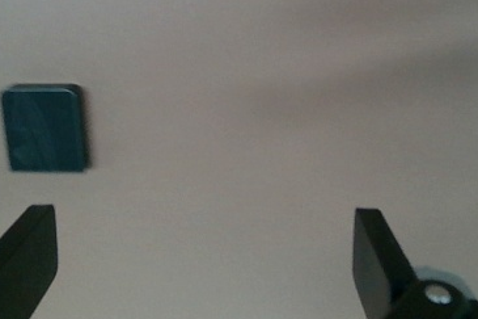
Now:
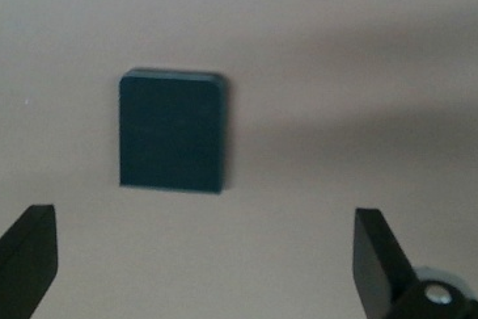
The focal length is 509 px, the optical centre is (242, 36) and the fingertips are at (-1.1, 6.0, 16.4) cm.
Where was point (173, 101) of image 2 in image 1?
[41, 107]
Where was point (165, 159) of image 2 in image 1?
[40, 150]
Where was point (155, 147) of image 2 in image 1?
[33, 142]
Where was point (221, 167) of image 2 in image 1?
[83, 153]
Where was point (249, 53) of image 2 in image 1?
[96, 69]
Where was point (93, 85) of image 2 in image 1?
out of view
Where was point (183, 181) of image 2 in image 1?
[55, 165]
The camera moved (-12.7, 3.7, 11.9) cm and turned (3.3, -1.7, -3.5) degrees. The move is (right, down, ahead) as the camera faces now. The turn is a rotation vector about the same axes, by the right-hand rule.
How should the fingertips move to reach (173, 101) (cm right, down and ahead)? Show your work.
Match in image 1: (41, 107)
Lens distortion: small
Without the rotation = (41, 107) rotated by (-3.3, 1.7, 3.5) degrees = (52, 124)
Shift in x = 52 - 173 = -121 px
Pixels from centre = 52 - 242 = -190 px
Depth = (focal length * move right - pixels from centre * move ahead) / shift = (509 * (-12.7) - (-190) * 11.9) / (-121) = (-6464.3 - (-2261)) / (-121) = -4203.3 / (-121) = 34.7 cm
Right of the camera = (x - centre x) * depth / focal length = (173 - 242) * 34.7 / 509 = -4.7 cm
Down from the camera = (y - centre y) * depth / focal length = (101 - 36) * 34.7 / 509 = 4.4 cm
From the fingertips = (right, down, depth) - fingertips = (-4.7, 4.4, 34.7) - (-1.1, 6.0, 16.4) = (-3.6, -1.6, 18.3) cm
Between the fingers? no
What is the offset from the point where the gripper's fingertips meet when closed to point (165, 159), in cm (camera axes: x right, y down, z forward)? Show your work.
Match in image 1: (40, 150)
Lens distortion: small
Without the rotation = (40, 150) rotated by (-3.3, 1.7, 3.5) degrees = (47, 167)
Shift in x = 47 - 165 = -118 px
Pixels from centre = 47 - 242 = -195 px
Depth = (focal length * move right - pixels from centre * move ahead) / shift = (509 * (-12.7) - (-195) * 11.9) / (-118) = (-6464.3 - (-2320.5)) / (-118) = -4143.8 / (-118) = 35.1 cm
Right of the camera = (x - centre x) * depth / focal length = (165 - 242) * 35.1 / 509 = -5.3 cm
Down from the camera = (y - centre y) * depth / focal length = (159 - 36) * 35.1 / 509 = 8.5 cm
From the fingertips = (right, down, depth) - fingertips = (-5.3, 8.5, 35.1) - (-1.1, 6.0, 16.4) = (-4.2, 2.5, 18.7) cm
Between the fingers? no
